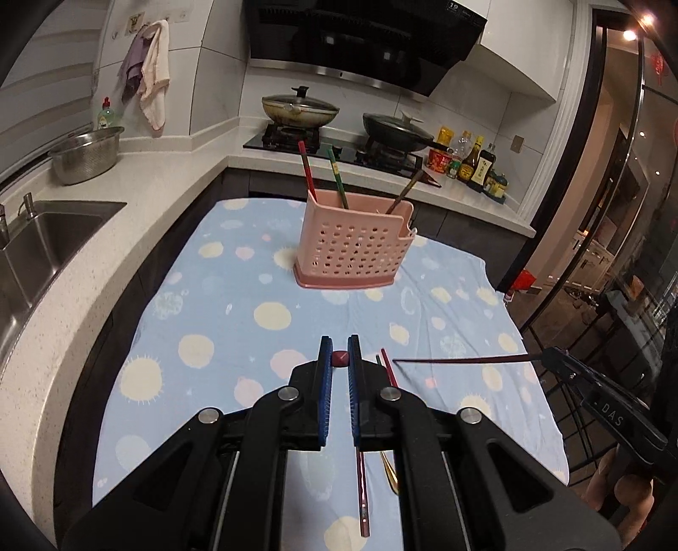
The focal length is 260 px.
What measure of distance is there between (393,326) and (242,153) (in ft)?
2.294

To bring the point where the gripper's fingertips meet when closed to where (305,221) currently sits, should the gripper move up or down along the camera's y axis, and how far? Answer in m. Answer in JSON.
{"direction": "up", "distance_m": 0.117}

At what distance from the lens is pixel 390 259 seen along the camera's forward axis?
1.459 ft

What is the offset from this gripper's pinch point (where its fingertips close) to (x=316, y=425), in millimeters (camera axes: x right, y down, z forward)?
(-6, 9, -64)

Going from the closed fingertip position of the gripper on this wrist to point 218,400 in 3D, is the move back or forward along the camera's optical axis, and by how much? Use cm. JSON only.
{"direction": "forward", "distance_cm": 11.4}

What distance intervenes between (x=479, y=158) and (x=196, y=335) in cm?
135.2

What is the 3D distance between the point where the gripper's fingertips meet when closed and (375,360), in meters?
0.235

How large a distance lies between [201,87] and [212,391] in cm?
86.0

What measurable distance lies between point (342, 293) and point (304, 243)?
0.105 metres

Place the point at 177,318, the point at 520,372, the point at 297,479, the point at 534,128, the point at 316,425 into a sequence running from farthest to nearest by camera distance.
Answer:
the point at 534,128 > the point at 520,372 > the point at 177,318 > the point at 297,479 > the point at 316,425

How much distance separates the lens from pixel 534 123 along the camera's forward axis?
0.897 m

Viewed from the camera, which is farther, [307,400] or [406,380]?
[406,380]

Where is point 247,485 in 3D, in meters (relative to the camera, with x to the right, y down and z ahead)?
(-0.019, 0.044, 0.039)

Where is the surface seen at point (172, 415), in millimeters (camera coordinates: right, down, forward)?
(-182, 153, 211)

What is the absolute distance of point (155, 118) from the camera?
1.827 ft

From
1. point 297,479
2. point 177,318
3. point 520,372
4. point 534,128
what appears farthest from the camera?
point 534,128

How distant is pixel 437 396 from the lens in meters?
0.315

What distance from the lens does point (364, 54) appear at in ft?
2.778

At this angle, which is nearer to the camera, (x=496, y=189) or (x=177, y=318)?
(x=177, y=318)

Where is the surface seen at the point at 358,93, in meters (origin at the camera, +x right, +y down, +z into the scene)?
(0.096, -0.909, 1.078)

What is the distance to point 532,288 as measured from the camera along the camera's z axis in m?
2.130

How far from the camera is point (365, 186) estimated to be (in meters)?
0.811

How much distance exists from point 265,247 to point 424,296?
1.029ft

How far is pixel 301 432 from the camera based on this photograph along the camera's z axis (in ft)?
0.211

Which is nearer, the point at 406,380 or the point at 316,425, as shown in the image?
the point at 316,425

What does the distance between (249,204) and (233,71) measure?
776 mm

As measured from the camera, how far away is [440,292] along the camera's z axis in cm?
50.5
